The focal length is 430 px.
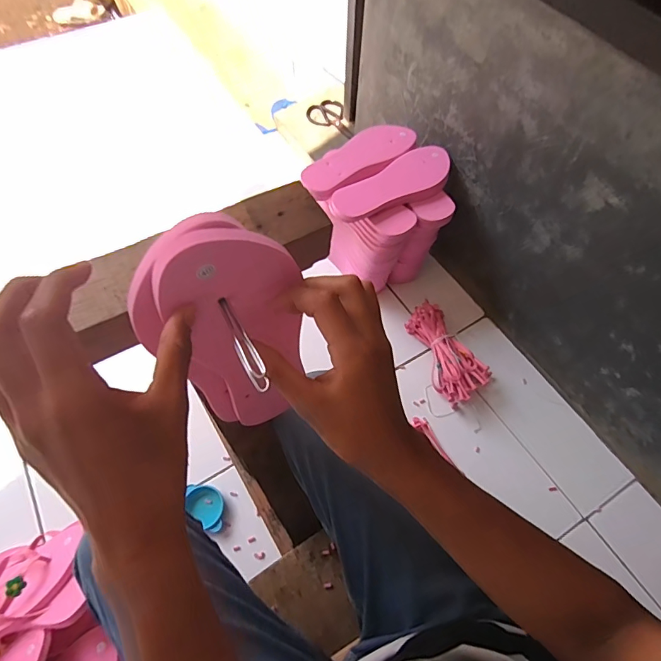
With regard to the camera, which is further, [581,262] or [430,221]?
[430,221]

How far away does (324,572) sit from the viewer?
0.61 meters

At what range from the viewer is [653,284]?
23.23 inches

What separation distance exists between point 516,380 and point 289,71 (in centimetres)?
123.6

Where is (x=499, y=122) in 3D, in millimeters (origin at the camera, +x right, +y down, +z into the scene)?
(271, -335, 697)

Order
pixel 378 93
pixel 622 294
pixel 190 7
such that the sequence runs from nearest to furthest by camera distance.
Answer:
pixel 622 294
pixel 378 93
pixel 190 7

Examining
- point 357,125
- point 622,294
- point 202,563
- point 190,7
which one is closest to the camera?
point 202,563

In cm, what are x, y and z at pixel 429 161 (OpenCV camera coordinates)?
(18.6, -31.9, 81.6)

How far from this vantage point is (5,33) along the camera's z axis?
200.2cm

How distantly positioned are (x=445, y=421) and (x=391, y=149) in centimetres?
52.6

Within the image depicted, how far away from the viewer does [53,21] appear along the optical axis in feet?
6.63

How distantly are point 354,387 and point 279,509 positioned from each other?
401mm

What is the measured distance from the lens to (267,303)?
289 millimetres

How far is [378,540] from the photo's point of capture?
457 mm

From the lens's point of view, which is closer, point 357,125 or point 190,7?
point 357,125

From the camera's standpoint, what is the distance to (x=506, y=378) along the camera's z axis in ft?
2.80

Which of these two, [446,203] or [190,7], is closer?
[446,203]

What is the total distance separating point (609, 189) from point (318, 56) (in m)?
1.13

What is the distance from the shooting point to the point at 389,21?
802 millimetres

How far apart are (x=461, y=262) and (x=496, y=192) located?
18.4 cm

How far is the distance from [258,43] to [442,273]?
3.864 ft

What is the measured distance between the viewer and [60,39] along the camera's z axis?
184.6 cm

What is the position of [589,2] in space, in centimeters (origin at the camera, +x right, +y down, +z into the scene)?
(35.5, -44.9, 59.4)
